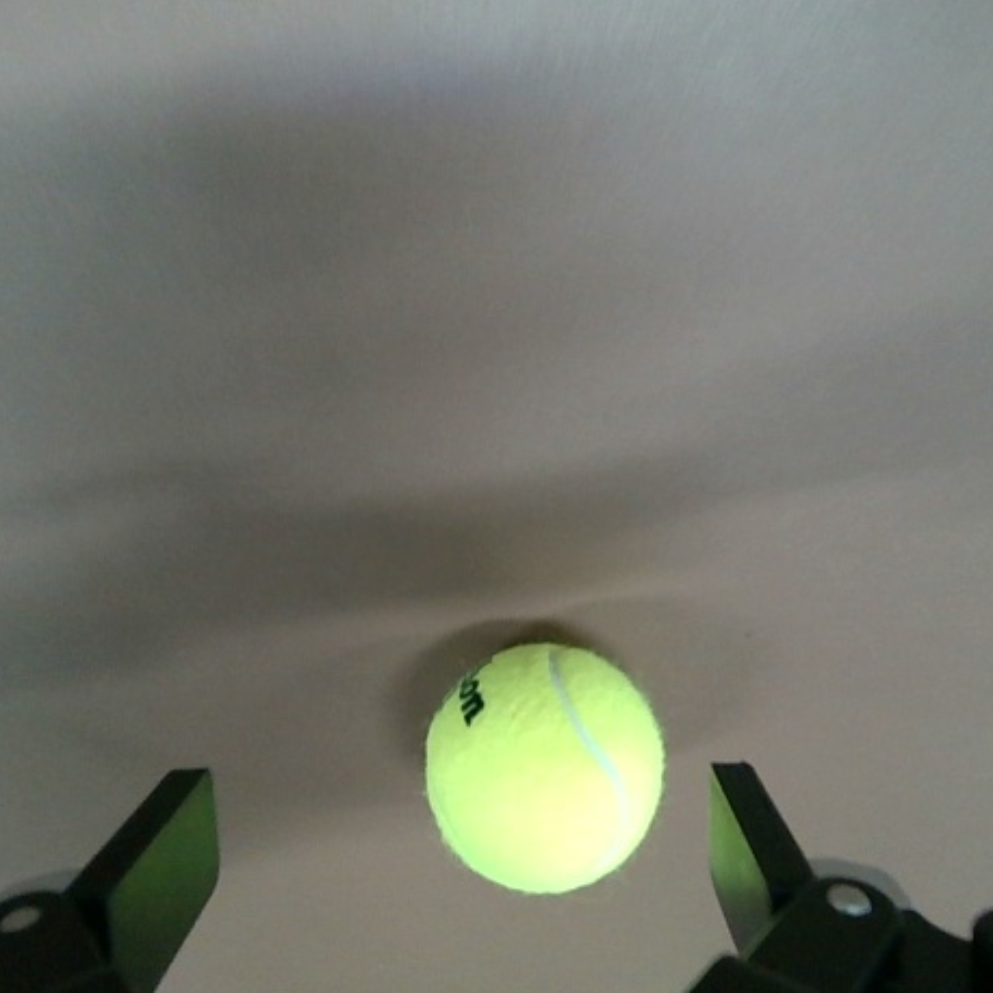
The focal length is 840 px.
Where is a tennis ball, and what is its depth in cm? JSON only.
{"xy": [545, 766], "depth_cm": 20.7}
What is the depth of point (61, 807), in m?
0.27
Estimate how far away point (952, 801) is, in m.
0.29
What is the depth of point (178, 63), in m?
0.18
